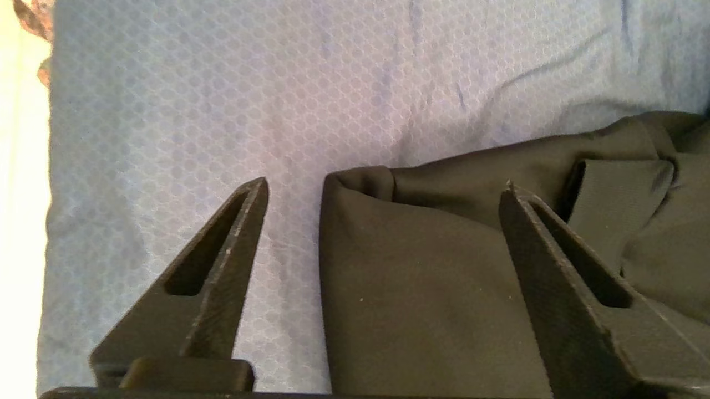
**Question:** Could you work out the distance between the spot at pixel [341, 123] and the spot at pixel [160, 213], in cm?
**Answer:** That's roughly 11.3 cm.

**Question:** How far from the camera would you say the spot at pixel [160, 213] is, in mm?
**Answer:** That's 193 mm.

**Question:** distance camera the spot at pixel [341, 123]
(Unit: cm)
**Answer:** Depth: 22.1 cm.

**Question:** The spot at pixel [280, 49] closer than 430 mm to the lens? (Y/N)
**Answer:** Y.

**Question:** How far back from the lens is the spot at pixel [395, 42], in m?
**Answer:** 0.228 m or so.

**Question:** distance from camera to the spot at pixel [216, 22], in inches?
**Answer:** Roughly 7.9 in.

